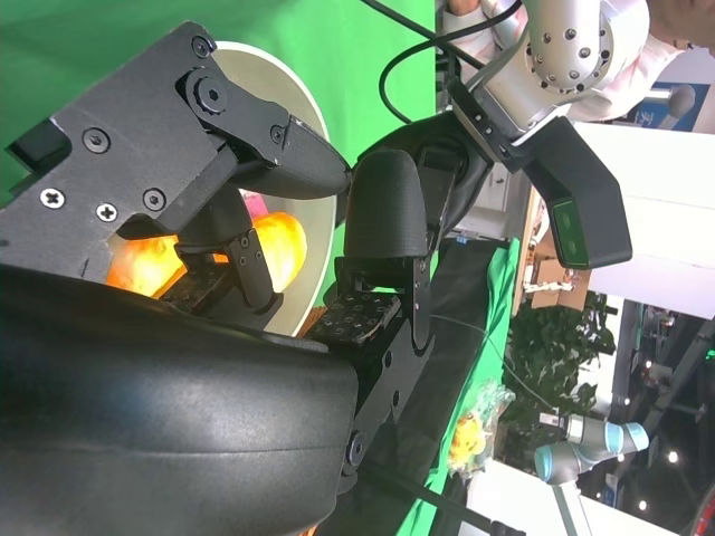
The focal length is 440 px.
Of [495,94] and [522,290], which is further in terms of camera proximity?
[522,290]

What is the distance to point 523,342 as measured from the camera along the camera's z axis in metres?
4.317

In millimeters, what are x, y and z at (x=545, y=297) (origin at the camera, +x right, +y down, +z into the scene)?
(1002, 169, 2387)

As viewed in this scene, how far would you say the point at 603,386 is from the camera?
4.407 meters

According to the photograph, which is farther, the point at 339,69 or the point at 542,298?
the point at 542,298

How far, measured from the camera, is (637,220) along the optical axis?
7.505 ft

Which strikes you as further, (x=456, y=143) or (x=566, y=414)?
(x=566, y=414)

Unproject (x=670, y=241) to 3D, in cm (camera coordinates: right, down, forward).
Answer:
(162.6, -13.4, 227.5)

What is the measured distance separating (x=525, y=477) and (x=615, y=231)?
1882mm

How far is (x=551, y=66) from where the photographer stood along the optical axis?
10.87 inches

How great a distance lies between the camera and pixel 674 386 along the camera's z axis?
4384mm

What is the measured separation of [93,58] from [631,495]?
5.704 metres

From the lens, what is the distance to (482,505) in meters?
1.732

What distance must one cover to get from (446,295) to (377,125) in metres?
0.768

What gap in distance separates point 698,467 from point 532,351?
76.26 inches

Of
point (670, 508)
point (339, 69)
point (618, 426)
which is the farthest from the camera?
point (670, 508)

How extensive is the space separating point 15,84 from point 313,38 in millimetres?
272

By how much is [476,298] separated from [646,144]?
149.9 centimetres

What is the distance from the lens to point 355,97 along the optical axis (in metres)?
0.511

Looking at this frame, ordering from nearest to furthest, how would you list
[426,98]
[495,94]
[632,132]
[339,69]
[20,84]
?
[20,84], [495,94], [339,69], [426,98], [632,132]

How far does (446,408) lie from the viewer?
3.385 ft

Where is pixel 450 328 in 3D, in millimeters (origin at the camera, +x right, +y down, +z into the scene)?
(236, 169, 1184)

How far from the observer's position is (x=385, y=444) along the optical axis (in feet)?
3.186
